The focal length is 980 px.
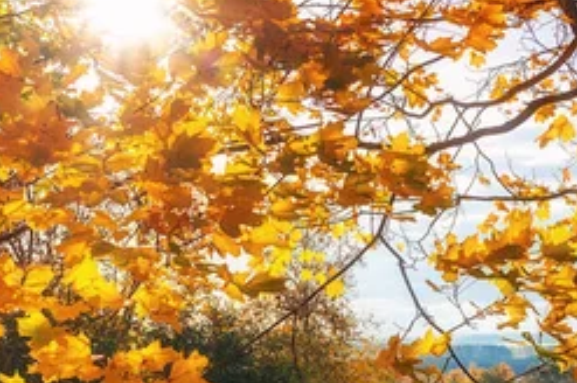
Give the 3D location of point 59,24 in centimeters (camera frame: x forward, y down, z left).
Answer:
(444, -71, 97)

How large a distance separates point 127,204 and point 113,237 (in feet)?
0.86

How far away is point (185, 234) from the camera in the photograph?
7.01ft

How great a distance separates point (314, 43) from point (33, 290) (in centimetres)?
84

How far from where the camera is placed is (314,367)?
61.5 feet

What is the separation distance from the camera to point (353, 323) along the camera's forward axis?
78.7 ft

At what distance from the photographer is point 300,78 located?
7.72 ft

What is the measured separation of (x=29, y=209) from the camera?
2.23m

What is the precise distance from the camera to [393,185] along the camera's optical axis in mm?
2117

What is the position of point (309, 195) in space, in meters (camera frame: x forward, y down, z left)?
(2.43, 0.01, -0.05)

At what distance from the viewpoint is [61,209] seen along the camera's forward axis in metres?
2.16

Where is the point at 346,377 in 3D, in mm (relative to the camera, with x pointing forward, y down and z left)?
(20258, 3874, -1213)

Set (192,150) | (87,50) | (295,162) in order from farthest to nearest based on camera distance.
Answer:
1. (87,50)
2. (295,162)
3. (192,150)

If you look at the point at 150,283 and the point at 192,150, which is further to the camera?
the point at 150,283

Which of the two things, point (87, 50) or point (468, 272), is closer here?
point (468, 272)

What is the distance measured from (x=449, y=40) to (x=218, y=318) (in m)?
13.7

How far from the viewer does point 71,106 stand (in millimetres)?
2297

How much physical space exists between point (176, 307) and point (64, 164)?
0.65 meters

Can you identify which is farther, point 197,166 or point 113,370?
point 113,370

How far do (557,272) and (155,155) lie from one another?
2.94ft

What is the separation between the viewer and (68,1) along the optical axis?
432 cm

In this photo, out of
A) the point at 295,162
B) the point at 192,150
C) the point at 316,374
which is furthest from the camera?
the point at 316,374

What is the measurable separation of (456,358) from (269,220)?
558 mm
